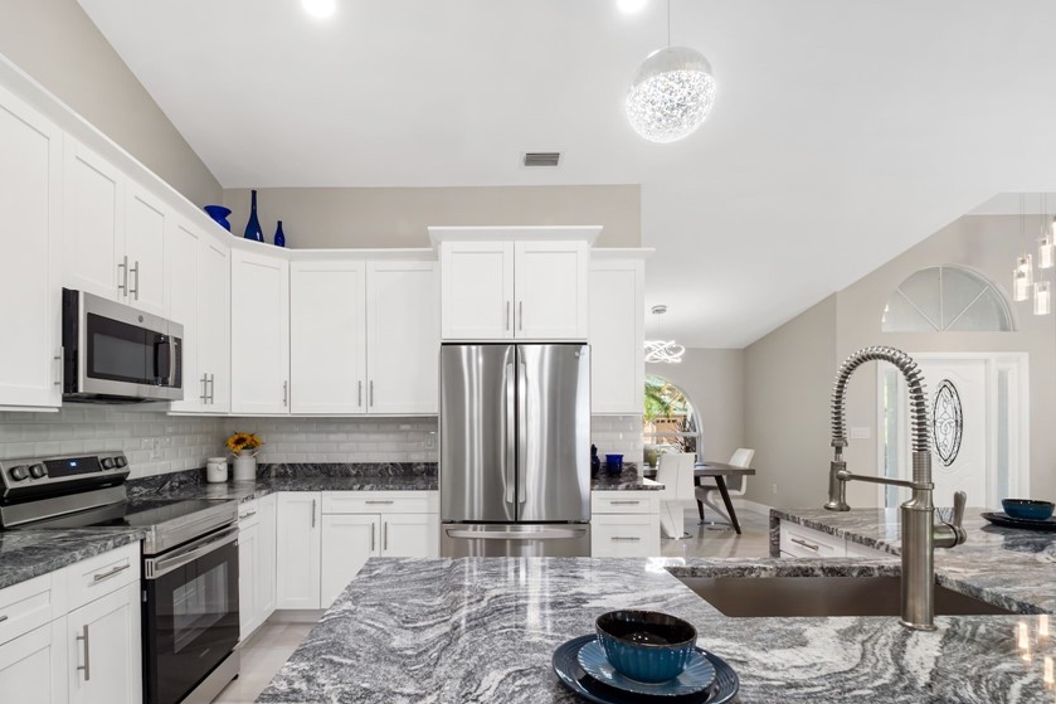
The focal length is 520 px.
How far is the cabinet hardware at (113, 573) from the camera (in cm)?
184.7
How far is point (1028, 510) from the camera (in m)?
2.173
